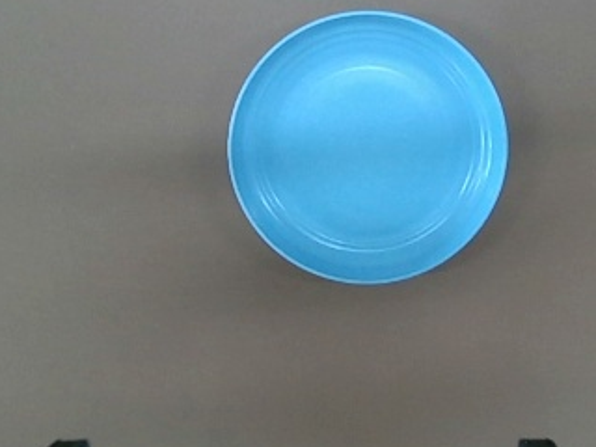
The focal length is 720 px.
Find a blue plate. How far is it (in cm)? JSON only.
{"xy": [367, 148], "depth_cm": 52.7}
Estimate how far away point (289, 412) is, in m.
0.582
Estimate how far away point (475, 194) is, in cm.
52.3
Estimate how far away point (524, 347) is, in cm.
57.1
